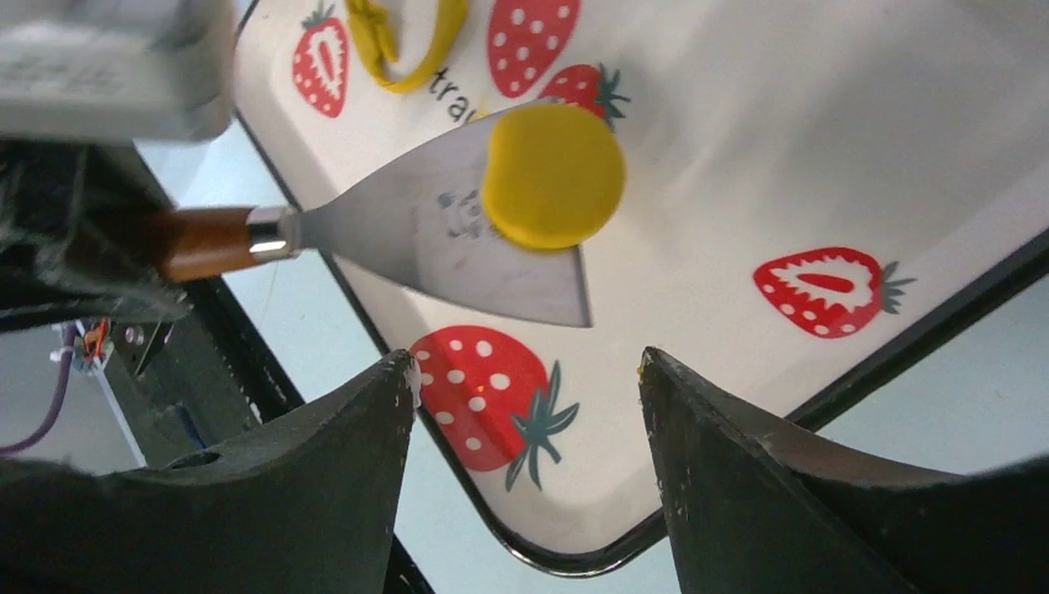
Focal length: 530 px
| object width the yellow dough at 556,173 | 47 millimeters |
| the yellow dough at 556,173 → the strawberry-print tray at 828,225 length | 92 millimeters |
